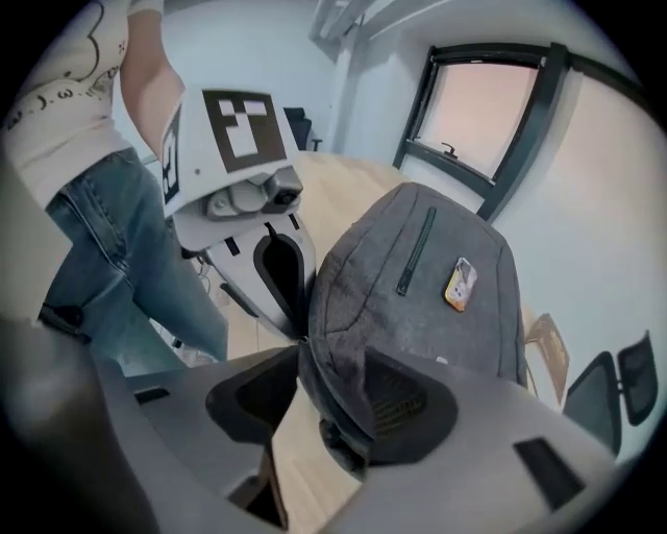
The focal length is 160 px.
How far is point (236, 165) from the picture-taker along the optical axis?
8.3 centimetres

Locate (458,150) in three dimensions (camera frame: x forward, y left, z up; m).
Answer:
(0.676, -0.773, 0.736)

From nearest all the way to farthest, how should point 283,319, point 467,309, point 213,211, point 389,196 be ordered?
point 213,211, point 283,319, point 467,309, point 389,196

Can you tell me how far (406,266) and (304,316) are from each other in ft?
0.471

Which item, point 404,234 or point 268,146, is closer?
point 268,146

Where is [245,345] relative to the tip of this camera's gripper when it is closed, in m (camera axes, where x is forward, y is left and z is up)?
(0.037, 0.084, -0.026)

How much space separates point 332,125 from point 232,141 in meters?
2.002

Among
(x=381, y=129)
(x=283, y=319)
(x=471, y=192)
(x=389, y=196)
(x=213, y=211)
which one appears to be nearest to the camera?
(x=213, y=211)

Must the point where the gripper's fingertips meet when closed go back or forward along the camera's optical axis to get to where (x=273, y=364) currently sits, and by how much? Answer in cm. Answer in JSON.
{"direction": "back", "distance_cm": 5.0}

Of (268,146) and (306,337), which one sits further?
(306,337)

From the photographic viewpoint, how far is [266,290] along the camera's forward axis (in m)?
0.121

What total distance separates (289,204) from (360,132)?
1654 mm

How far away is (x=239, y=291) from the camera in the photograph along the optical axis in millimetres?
111

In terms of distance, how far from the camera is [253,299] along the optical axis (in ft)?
0.377

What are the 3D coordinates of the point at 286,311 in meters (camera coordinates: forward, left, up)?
(0.129, 0.039, -0.035)

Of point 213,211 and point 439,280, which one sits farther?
point 439,280

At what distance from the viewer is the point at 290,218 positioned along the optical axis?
0.141m

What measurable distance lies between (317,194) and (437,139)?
1.121 m

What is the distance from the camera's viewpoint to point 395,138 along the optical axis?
100.4 centimetres

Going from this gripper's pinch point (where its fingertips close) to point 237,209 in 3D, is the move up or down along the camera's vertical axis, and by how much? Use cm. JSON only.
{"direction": "up", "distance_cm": 9.9}

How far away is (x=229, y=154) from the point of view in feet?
0.250

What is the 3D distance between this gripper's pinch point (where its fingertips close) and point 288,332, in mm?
38

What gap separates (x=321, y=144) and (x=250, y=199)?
2.034 metres

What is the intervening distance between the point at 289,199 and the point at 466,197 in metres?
1.030

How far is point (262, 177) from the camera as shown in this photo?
10.6 cm

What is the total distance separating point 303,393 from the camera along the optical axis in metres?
0.133

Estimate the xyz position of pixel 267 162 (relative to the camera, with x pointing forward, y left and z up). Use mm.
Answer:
(102, 50, 83)
